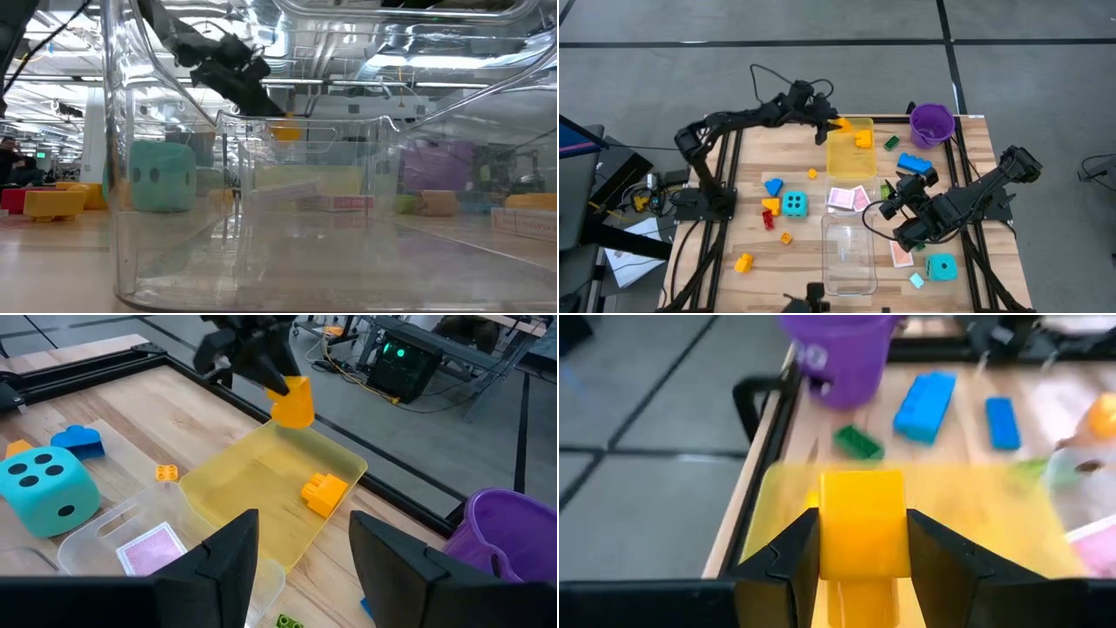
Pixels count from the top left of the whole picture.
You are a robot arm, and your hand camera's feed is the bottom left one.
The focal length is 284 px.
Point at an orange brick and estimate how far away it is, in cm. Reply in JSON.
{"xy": [292, 402], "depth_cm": 38.0}
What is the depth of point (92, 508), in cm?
36.6
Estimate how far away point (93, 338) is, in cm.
259.7
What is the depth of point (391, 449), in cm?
215.9
